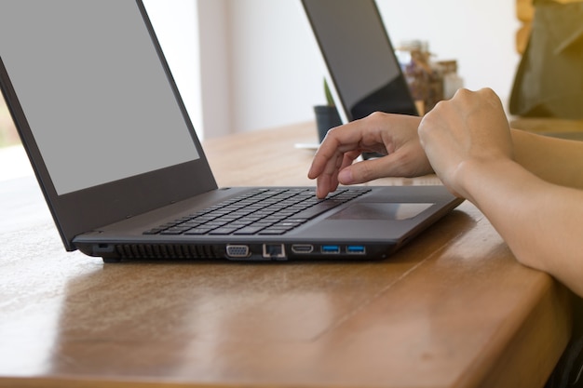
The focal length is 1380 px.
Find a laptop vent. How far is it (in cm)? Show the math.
Pixel: (166, 251)
Edges: (115, 250), (223, 255)
Span in the image = √((223 - 115)² + (255 - 250)²) = 108 px
Actual span ≈ 7.4 cm
Distance from the camera = focal length × actual span / span in the image = 1380 × 7.4 / 108 = 94.6 cm
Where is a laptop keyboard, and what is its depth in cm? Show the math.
Pixel: (259, 212)
Edges: (143, 233), (369, 190)
Span in the image = √((369 - 143)² + (233 - 190)²) = 230 px
Actual span ≈ 17.2 cm
Distance from the camera = focal length × actual span / span in the image = 1380 × 17.2 / 230 = 103.2 cm
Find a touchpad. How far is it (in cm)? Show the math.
Pixel: (381, 211)
Edges: (329, 217), (432, 204)
Span in the image = √((432 - 329)² + (217 - 204)²) = 104 px
Actual span ≈ 7.8 cm
Distance from the camera = focal length × actual span / span in the image = 1380 × 7.8 / 104 = 103.5 cm
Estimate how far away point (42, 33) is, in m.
1.05
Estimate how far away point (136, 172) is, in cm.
109.4
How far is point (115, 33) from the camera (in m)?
1.15
